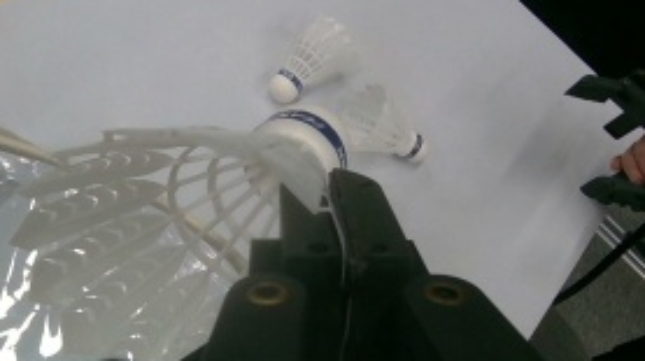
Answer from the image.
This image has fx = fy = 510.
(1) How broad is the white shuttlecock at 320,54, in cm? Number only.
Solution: 3.8
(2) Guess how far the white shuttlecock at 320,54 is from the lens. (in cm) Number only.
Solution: 43.1
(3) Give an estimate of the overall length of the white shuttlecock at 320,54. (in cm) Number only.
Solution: 8.4
